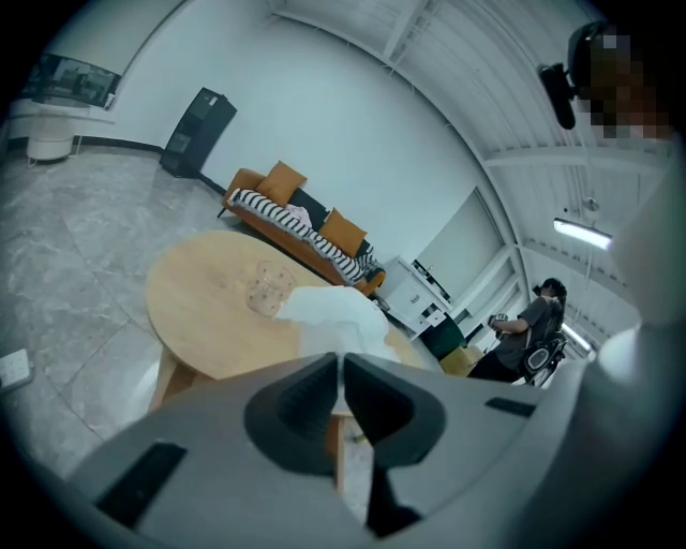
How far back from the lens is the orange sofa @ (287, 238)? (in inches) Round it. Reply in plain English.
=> Seen from the camera, the orange sofa @ (287, 238) lies at a depth of 54 inches.
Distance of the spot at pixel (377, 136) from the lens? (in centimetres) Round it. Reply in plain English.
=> The estimated depth of the spot at pixel (377, 136) from the camera is 159 centimetres.
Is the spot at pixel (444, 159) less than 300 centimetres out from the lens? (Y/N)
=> Y
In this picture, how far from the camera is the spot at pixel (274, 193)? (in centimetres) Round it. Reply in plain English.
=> From where the picture was taken, the spot at pixel (274, 193) is about 149 centimetres away.
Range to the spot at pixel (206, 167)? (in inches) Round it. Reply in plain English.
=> The z-distance from the camera to the spot at pixel (206, 167) is 59 inches.
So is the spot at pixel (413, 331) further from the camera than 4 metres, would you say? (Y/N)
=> N
